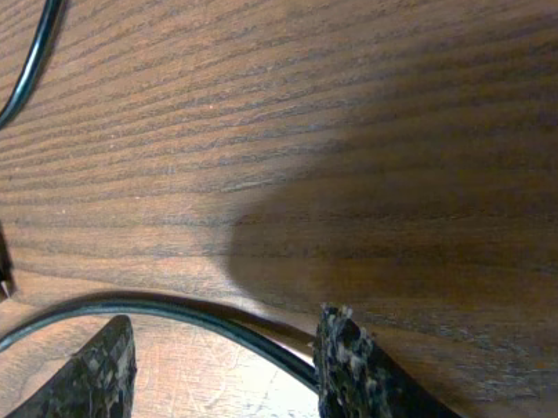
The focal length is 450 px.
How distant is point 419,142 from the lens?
0.10m

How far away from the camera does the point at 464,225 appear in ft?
0.30

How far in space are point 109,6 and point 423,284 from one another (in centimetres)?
11.2

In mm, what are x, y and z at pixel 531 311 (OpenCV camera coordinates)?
(46, 19, 90)

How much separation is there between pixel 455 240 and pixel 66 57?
0.400 ft

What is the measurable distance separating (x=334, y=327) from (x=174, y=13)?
8.8 cm

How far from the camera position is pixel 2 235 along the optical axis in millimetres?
159

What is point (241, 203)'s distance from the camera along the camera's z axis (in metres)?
0.11

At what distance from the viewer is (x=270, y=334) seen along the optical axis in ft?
0.38

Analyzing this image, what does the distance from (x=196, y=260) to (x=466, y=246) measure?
6.5cm

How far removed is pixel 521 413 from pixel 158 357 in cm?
9.1

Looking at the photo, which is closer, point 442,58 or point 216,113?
point 442,58

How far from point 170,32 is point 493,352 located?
10.5cm

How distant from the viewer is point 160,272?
0.13 meters

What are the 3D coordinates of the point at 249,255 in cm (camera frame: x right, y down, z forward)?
(-0.8, 1.2, 11.4)

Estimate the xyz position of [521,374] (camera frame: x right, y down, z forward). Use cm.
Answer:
(4.5, 3.1, 9.2)

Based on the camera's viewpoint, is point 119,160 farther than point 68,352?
No

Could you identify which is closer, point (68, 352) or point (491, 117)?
point (491, 117)

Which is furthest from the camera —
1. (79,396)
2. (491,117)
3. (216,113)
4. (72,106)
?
(72,106)

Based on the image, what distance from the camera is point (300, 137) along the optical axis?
0.344 ft

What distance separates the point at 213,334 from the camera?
12.2 centimetres

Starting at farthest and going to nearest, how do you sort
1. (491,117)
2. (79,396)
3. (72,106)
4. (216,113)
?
(72,106) > (216,113) > (491,117) > (79,396)

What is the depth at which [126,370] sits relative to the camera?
7.7 centimetres
